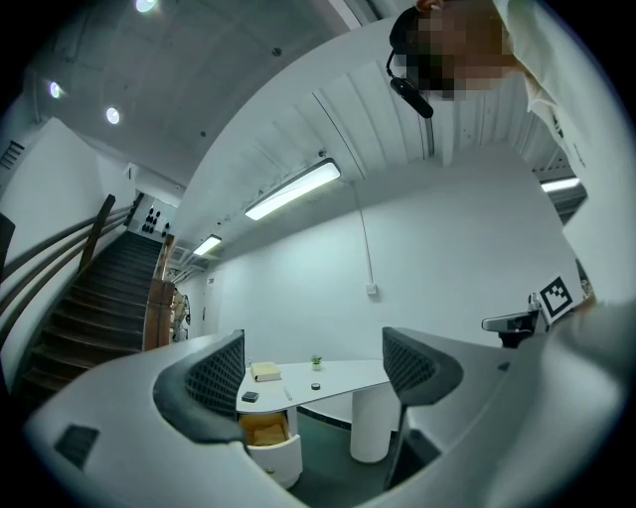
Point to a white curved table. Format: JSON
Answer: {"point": [339, 376]}
